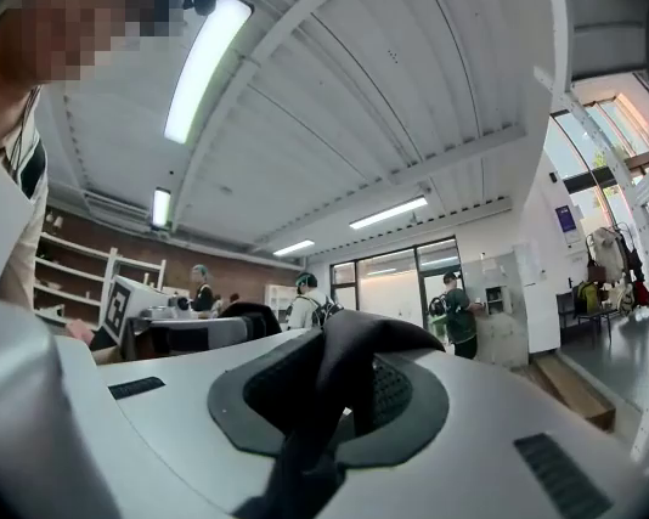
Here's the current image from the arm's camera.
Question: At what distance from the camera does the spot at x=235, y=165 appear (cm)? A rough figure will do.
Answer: 203 centimetres

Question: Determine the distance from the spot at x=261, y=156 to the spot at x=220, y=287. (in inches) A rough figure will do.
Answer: 142 inches

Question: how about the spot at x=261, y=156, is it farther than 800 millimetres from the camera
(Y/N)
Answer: Y

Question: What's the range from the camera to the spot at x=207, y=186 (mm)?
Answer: 2381 millimetres

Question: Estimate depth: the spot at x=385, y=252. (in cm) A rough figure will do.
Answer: 451 centimetres

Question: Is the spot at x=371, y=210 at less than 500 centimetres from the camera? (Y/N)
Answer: Y

